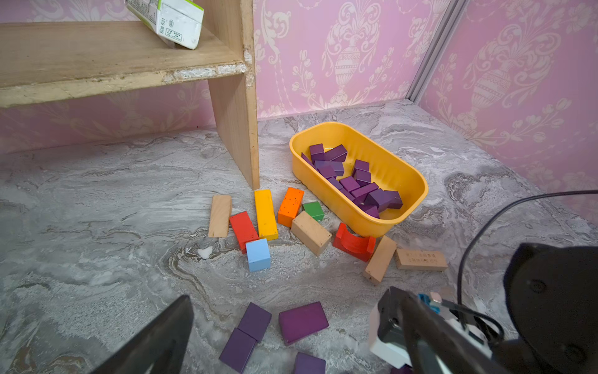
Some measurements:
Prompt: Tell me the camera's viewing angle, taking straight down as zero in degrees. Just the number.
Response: 44

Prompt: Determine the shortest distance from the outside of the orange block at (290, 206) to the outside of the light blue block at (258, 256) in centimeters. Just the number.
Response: 4.9

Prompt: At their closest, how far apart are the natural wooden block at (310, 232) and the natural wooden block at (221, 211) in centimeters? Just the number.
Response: 10.2

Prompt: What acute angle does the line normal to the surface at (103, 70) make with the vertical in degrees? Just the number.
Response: 2

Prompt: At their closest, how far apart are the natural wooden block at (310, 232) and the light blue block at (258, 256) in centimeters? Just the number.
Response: 4.9

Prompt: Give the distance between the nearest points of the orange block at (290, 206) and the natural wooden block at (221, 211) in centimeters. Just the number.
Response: 7.7

